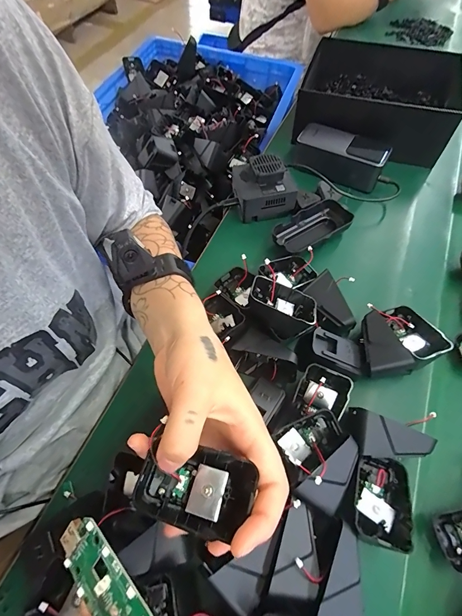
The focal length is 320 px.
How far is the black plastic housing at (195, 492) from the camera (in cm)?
20.0
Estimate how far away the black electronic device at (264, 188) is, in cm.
45.3
